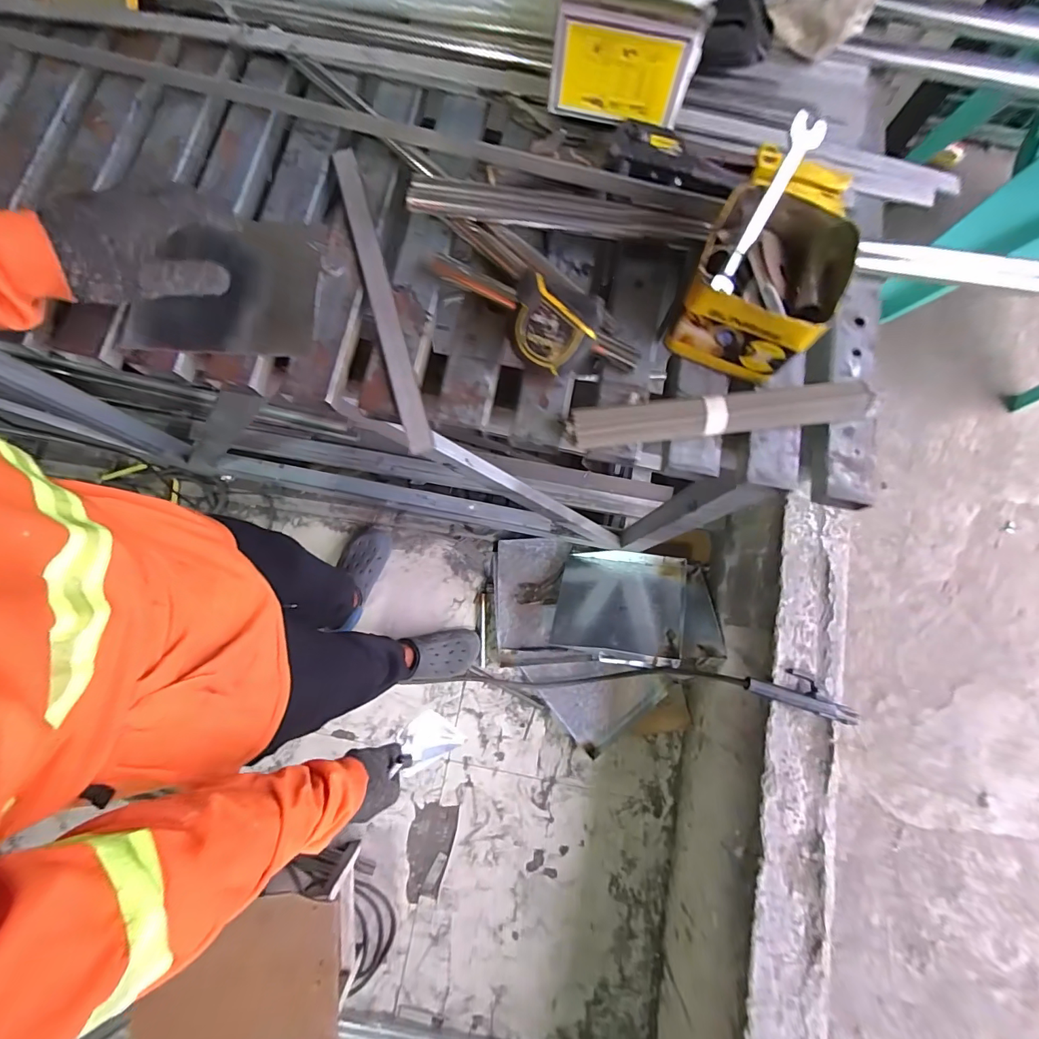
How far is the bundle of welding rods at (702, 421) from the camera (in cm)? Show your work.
Opposite edges: (565, 431), (872, 400)
Physical span parallel to the image plane ≈ 29.0 cm
Span in the image = √((872 - 565)² + (431 - 400)²) = 309 px
Focal length ≈ 440 px
Depth = focal length · physical span / span in the image = 440 · 29.0 / 309 = 41.3 cm
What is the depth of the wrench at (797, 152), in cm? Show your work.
Opposite edges: (814, 120), (726, 294)
Physical span parallel to the image plane ≈ 16.8 cm
Span in the image = √((814 - 726)² + (294 - 120)²) = 195 px
Depth = focal length · physical span / span in the image = 440 · 16.8 / 195 = 37.9 cm
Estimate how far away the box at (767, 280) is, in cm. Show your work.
Opposite edges: (822, 165), (725, 376)
Physical span parallel to the image plane ≈ 21.3 cm
Span in the image = √((822 - 725)² + (376 - 165)²) = 232 px
Depth = focal length · physical span / span in the image = 440 · 21.3 / 232 = 40.4 cm
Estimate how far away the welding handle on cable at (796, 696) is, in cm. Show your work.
Opposite edges: (746, 680), (858, 716)
Physical span parallel to the image plane ≈ 22.5 cm
Span in the image = √((858 - 746)² + (716 - 680)²) = 118 px
Depth = focal length · physical span / span in the image = 440 · 22.5 / 118 = 83.9 cm
